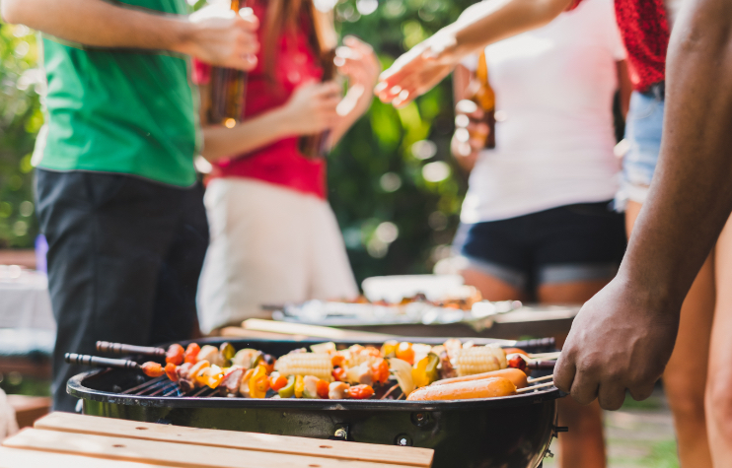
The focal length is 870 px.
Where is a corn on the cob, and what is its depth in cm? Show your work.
Position in the image: (306, 365)
Opposite edges: (274, 363), (332, 367)
Size in pixels = √((332 - 274)² + (367 - 363)²) = 58 px
Actual size ≈ 6.5 cm
Depth = focal length · actual size / size in pixels = 870 · 6.5 / 58 = 97.5 cm
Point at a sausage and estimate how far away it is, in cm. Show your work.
Position in the image: (466, 390)
Opposite edges: (406, 397), (515, 385)
Size in pixels = √((515 - 406)² + (397 - 385)²) = 110 px
Actual size ≈ 10.6 cm
Depth = focal length · actual size / size in pixels = 870 · 10.6 / 110 = 83.8 cm
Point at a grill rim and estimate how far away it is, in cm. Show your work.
Position in the image: (303, 404)
Opposite edges: (70, 384), (563, 392)
Size in pixels = √((563 - 70)² + (392 - 384)²) = 493 px
Actual size ≈ 45.9 cm
Depth = focal length · actual size / size in pixels = 870 · 45.9 / 493 = 81.0 cm
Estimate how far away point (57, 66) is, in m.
1.122
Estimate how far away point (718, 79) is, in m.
0.735
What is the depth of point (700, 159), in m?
0.738
